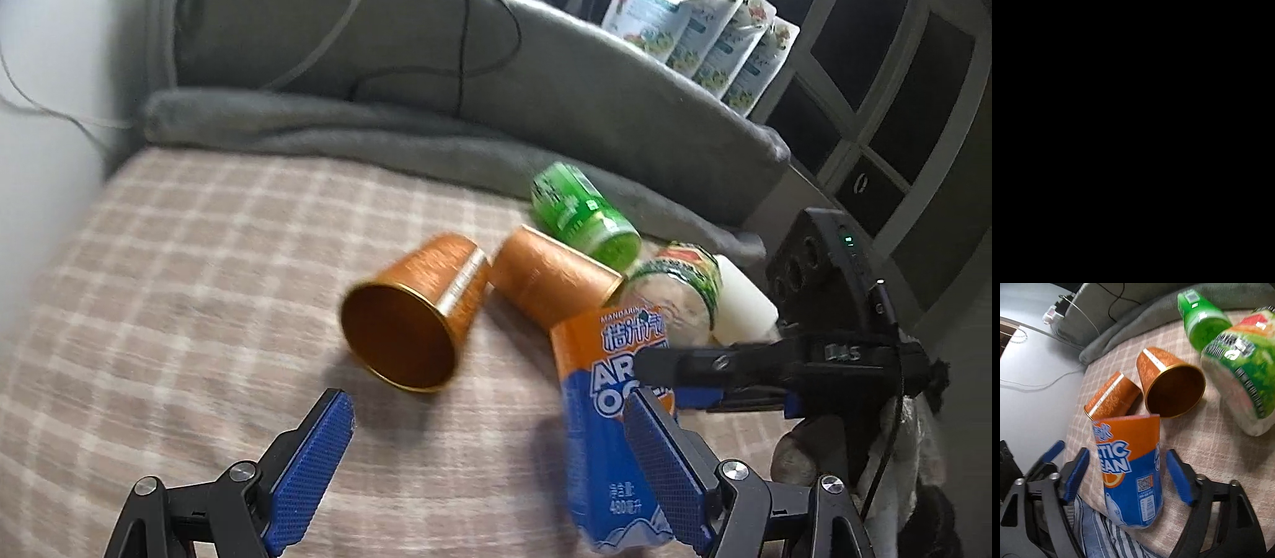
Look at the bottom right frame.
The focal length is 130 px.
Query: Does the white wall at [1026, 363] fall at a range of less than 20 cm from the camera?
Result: No.
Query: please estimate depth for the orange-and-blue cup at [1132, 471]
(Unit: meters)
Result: The orange-and-blue cup at [1132, 471] sits about 0.098 m away.
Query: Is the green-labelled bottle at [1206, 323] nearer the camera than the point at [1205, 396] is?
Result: Yes.
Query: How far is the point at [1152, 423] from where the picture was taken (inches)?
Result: The point at [1152, 423] sits about 4.1 in away.
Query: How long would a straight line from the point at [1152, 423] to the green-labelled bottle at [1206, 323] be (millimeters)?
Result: Estimated: 121 mm.
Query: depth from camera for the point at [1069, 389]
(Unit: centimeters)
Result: The point at [1069, 389] sits about 49.7 cm away.
